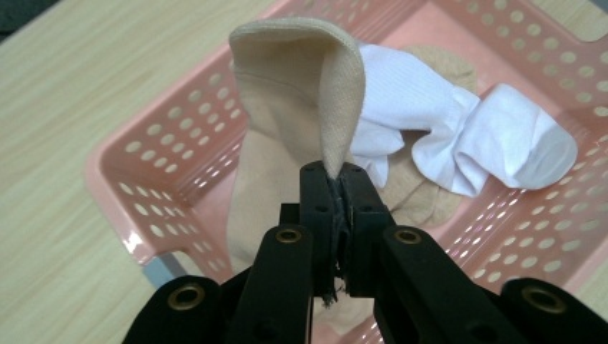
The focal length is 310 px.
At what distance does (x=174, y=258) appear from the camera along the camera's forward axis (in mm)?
160

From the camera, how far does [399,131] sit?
0.216 meters

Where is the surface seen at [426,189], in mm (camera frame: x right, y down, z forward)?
(86, 12, 217)

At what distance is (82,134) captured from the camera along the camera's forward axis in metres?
0.252

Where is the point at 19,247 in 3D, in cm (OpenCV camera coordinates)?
(-21.6, 5.7, 23.4)

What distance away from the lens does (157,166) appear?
20.6 cm

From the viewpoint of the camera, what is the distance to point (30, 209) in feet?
0.788

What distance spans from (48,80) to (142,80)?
82 millimetres

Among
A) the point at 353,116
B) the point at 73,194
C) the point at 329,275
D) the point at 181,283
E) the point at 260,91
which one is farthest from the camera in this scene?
the point at 73,194

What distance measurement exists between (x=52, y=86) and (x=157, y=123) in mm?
162

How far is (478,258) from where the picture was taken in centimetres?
21.9

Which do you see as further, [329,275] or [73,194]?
[73,194]

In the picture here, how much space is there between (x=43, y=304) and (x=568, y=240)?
0.342 m

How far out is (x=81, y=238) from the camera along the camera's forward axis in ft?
0.770

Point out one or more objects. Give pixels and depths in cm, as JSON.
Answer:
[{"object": "pink basket", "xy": [135, 187], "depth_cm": 18.1}, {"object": "beige sock", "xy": [287, 108], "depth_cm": 14.7}]

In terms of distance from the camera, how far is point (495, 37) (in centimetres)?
24.6

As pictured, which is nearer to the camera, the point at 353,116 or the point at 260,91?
the point at 353,116

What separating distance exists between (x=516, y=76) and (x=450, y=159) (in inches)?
4.14
